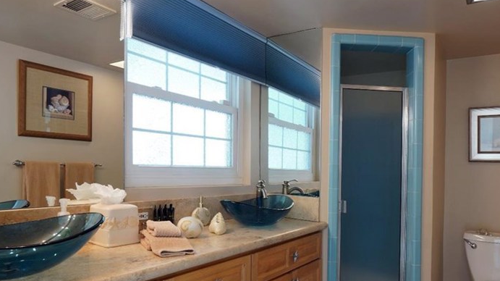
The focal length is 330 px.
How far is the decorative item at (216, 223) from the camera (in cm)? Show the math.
Edges: (219, 212), (219, 235)
Actual size ≈ 11.4 cm
Apparent size = 235 − 212 = 23 px
Distance = focal length × actual size / apparent size = 330 × 11.4 / 23 = 163.6 cm
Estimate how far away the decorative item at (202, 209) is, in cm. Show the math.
Edges: (202, 196), (191, 216)
Actual size ≈ 13.2 cm
Apparent size = √((202 − 191)² + (216 − 196)²) = 23 px
Distance = focal length × actual size / apparent size = 330 × 13.2 / 23 = 189.4 cm
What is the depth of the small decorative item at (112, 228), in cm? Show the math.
Edges: (90, 239), (139, 239)
Actual size ≈ 20.7 cm
Apparent size = 139 − 90 = 49 px
Distance = focal length × actual size / apparent size = 330 × 20.7 / 49 = 139.4 cm
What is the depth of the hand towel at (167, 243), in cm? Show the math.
Edges: (140, 240), (194, 251)
Actual size ≈ 22.4 cm
Apparent size = √((194 − 140)² + (251 − 240)²) = 55 px
Distance = focal length × actual size / apparent size = 330 × 22.4 / 55 = 134.4 cm
